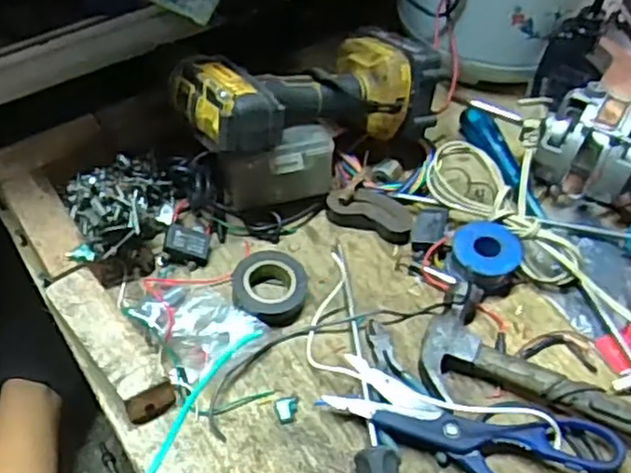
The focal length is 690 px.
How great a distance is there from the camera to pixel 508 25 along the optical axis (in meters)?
0.688

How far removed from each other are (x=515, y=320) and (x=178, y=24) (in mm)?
405

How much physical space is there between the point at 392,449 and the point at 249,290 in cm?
16.6

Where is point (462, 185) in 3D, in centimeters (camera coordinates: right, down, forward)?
(12.6, -4.1, 65.3)

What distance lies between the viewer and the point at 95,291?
20.33 inches

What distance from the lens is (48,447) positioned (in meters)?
0.646

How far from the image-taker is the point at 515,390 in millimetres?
526

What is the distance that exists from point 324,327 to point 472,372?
116 mm

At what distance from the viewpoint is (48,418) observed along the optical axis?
0.677 metres

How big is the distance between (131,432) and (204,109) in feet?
0.832

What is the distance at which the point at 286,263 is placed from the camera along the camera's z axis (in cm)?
56.6

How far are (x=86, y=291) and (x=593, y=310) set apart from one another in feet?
1.311

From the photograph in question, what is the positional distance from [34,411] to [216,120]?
1.212ft

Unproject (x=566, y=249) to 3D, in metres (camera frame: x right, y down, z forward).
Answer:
(0.194, 0.014, 0.588)

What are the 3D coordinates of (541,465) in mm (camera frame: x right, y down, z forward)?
(156, 165, 505)

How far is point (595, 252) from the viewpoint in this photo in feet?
2.009

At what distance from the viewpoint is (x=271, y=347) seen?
53.7 centimetres

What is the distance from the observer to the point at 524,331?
22.33 inches
